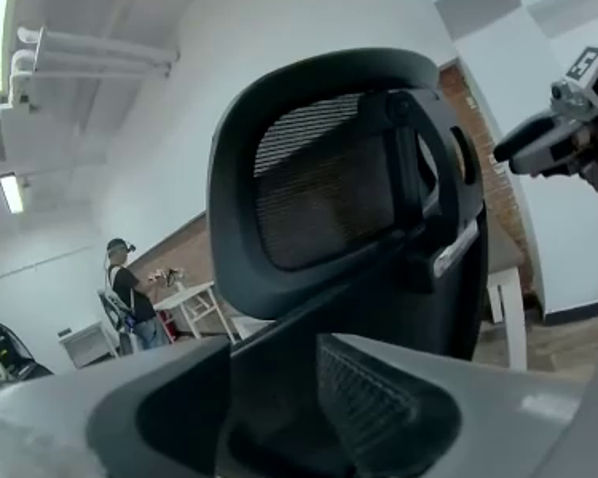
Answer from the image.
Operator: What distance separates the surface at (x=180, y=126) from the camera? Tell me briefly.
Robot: 1.87 m, roughly.
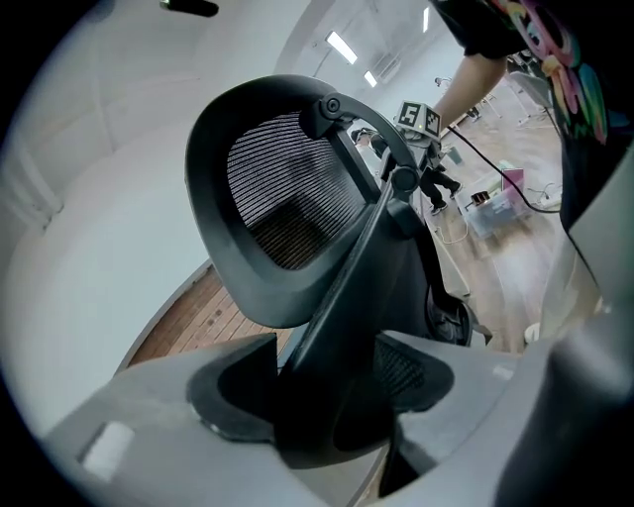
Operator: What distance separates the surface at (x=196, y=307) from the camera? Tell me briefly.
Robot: 0.71 m, roughly.
